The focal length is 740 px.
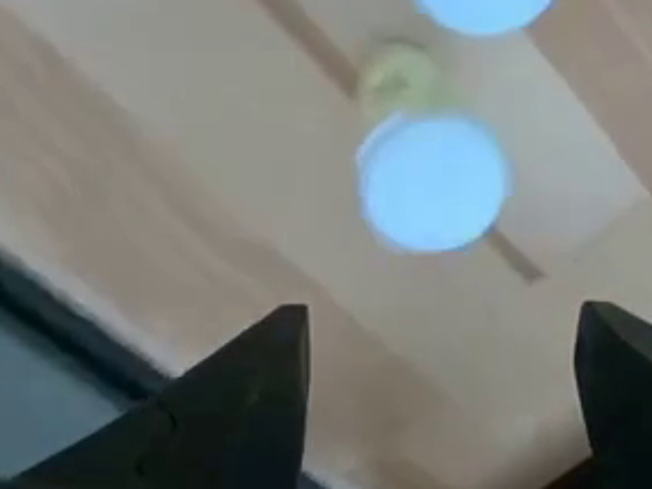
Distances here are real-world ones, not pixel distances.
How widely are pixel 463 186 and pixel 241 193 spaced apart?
8.4cm

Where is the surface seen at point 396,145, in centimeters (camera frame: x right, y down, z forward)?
(1.3, -1.8, 13.0)

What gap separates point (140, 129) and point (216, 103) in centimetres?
2.1

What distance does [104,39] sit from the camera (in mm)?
179

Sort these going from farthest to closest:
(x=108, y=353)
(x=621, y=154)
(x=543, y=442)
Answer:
(x=543, y=442) > (x=108, y=353) > (x=621, y=154)

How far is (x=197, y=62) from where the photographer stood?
0.183 m

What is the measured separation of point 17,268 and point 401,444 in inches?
5.19

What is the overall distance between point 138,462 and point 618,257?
0.603ft

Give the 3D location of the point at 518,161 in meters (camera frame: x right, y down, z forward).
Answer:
(0.053, -0.023, 0.199)

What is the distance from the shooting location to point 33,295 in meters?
0.214

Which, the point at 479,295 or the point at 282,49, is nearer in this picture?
the point at 282,49

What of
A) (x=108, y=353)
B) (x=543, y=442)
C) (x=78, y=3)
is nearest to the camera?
(x=78, y=3)

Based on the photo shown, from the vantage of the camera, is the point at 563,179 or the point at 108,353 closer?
the point at 563,179

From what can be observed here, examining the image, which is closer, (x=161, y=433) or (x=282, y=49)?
(x=161, y=433)

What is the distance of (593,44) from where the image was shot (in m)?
0.183

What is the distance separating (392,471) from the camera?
0.255 m

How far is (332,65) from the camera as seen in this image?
184mm

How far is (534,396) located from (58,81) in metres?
0.171

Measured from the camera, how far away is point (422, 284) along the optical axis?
0.218 m

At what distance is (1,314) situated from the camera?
0.711 ft

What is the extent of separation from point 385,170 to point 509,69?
73 millimetres

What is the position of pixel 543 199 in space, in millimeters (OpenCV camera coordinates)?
(62, -13, 205)

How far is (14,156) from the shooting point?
0.636ft
